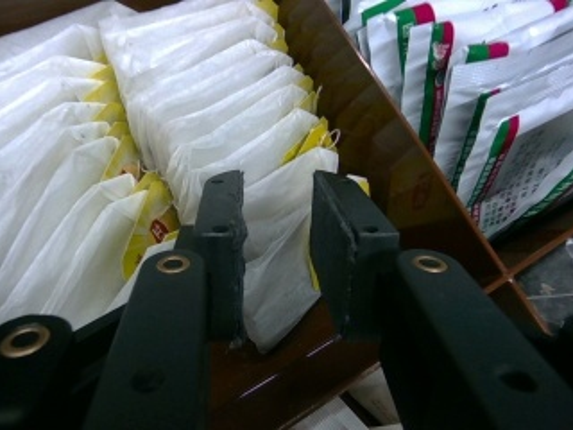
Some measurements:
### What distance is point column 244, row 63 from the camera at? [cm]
12.0

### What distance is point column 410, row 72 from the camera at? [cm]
12.0

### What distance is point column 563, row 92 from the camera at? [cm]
12.2

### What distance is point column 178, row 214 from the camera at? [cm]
10.9

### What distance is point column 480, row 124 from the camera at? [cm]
11.4

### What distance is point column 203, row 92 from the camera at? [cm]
11.2

